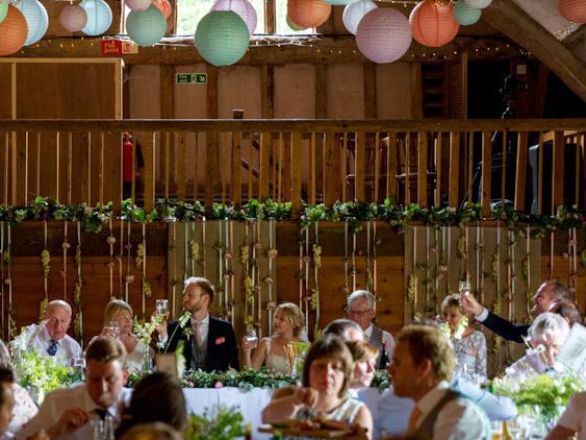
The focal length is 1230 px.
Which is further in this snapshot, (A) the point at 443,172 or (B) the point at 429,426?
(A) the point at 443,172

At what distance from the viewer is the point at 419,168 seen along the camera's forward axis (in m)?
11.0

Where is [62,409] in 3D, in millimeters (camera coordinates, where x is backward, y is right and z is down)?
(-5198, -982, 808)

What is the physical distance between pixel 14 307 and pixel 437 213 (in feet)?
12.8

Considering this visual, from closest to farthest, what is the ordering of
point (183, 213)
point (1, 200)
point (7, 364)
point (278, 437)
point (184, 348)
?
point (278, 437) → point (7, 364) → point (184, 348) → point (183, 213) → point (1, 200)

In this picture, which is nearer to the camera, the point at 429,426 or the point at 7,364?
the point at 429,426

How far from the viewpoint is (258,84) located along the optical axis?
613 inches

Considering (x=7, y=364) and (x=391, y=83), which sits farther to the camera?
(x=391, y=83)

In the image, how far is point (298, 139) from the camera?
11.2 metres

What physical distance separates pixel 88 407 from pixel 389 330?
6.28m

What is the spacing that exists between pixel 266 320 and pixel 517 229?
2.39 meters

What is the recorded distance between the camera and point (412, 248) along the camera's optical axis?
11.1 m

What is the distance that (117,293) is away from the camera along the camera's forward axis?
11.0 meters

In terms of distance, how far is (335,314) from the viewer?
11.1m

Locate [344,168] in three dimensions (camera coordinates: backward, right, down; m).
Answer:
(-11.32, 0.47, -0.47)

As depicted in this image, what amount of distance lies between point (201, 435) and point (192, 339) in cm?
459

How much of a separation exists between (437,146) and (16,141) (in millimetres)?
3824

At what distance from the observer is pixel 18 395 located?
19.9 ft

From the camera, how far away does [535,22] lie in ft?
39.0

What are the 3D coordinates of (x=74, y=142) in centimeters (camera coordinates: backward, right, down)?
(-1379, -248, -88)

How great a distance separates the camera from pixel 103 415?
193 inches

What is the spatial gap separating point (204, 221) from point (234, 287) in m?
0.65

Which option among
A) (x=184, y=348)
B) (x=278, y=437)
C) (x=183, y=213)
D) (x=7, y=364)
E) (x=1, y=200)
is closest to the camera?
(x=278, y=437)
